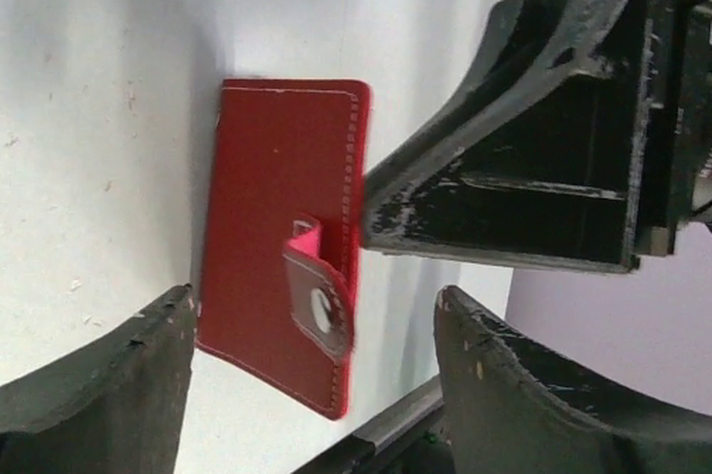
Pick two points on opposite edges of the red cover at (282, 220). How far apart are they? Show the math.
True span ≈ 10.2 cm
Endpoints: (273, 384), (291, 81)
Span in pixels = √((291 − 273)² + (384 − 81)²) = 304 px
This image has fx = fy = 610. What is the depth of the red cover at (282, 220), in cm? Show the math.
Distance from the camera = focal length × true span ÷ span in pixels = 610 × 10.2 ÷ 304 = 20.5 cm
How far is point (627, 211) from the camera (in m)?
0.181
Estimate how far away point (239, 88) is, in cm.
22.0
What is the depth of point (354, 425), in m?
0.397
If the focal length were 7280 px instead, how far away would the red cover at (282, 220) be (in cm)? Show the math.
Distance from the camera = focal length × true span ÷ span in pixels = 7280 × 10.2 ÷ 304 = 244.3 cm
